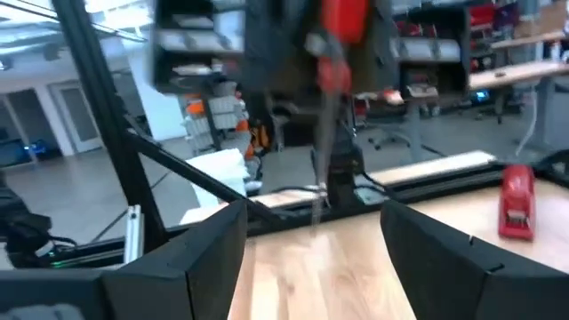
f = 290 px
Who's closer to the camera, the spot at pixel (161,66) or the spot at pixel (239,209)? Tell me briefly. That's the spot at pixel (239,209).
Please determine how far apart the spot at pixel (44,203) and the spot at pixel (239,209) are. Tell me briefly. My estimate is 448.4cm.
The spot at pixel (90,58) nearer to the lens than the spot at pixel (12,154)? Return a boolean. true
Please determine how far apart the spot at pixel (12,154) and the spot at pixel (198,229) are. Tell me briefly. Looks like 585.4cm.
How far is the spot at pixel (198,229) from where the picture was taken? Tell me briefly. Somewhere near 7.9cm.
Which is farther out, the spot at pixel (44,203) or the spot at pixel (403,255)? Tell me briefly. The spot at pixel (44,203), by depth.
